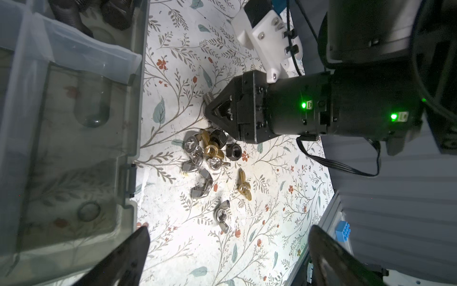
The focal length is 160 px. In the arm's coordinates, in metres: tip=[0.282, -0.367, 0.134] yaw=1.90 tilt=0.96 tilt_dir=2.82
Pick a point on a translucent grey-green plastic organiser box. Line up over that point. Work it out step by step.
Translucent grey-green plastic organiser box: pixel (74, 138)
Going straight down, the gripper lands at: (158, 212)
Offset right in the image ≈ -0.080 m
Offset up in the image ≈ 0.065 m
Image right, in the arm's axes = (cos(yaw), sin(yaw)) = (cos(1.90), sin(1.90)) = (-0.323, 0.946)
Image up, in the arm's axes = (-sin(yaw), cos(yaw)) = (-0.946, -0.323)
Move = offset right × image right + offset up × image up = -0.080 × (-0.323, 0.946) + 0.065 × (-0.946, -0.323) = (-0.036, -0.097) m
Goal = tip + move = (0.282, -0.367) + (-0.036, -0.097) = (0.246, -0.464) m
Length of the move = √((-0.036)² + (-0.097)²) = 0.103 m
Lined up already (within 0.02 m)? 0.103 ≥ 0.02, so no
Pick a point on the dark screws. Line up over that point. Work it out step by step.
Dark screws: pixel (74, 14)
Going straight down, the gripper lands at: (158, 212)
Offset right in the image ≈ -0.092 m
Offset up in the image ≈ 0.146 m
Image right, in the arm's axes = (cos(yaw), sin(yaw)) = (cos(1.90), sin(1.90)) = (-0.323, 0.946)
Image up, in the arm's axes = (-sin(yaw), cos(yaw)) = (-0.946, -0.323)
Move = offset right × image right + offset up × image up = -0.092 × (-0.323, 0.946) + 0.146 × (-0.946, -0.323) = (-0.108, -0.134) m
Goal = tip + move = (0.282, -0.367) + (-0.108, -0.134) = (0.174, -0.501) m
Length of the move = √((-0.108)² + (-0.134)²) = 0.172 m
Lined up already (within 0.02 m)? 0.172 ≥ 0.02, so no
